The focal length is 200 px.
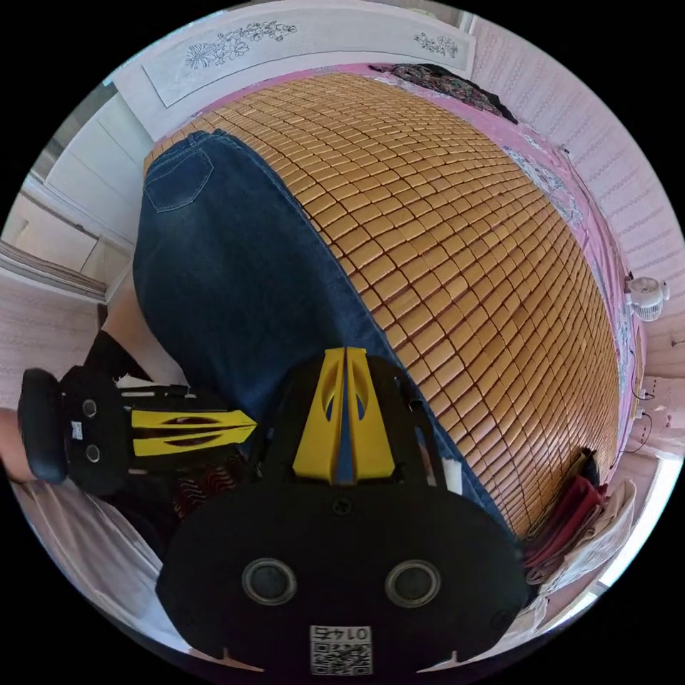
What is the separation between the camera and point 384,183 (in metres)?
0.245

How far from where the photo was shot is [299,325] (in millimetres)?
206

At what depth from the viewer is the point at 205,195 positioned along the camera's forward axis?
21.3cm

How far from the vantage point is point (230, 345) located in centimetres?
19.8

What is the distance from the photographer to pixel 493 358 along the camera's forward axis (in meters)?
0.235

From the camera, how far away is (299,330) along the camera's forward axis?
20.5cm

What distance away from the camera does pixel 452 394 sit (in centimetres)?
22.9

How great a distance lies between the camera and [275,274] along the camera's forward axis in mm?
208

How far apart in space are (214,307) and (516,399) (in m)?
0.432

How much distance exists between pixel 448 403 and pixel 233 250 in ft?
1.079

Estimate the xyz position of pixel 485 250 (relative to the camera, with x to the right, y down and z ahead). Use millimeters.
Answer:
(221, -154, 245)

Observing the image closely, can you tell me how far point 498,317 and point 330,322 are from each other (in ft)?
0.798

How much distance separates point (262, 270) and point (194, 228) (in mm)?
147

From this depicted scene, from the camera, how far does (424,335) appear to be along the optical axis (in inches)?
9.06

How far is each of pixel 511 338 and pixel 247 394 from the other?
0.362m

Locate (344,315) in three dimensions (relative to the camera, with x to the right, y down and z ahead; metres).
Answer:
(0.001, -0.036, 0.211)

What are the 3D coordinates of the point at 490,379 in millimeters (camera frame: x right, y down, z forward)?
(202, 41, 232)

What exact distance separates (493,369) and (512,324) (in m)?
0.084
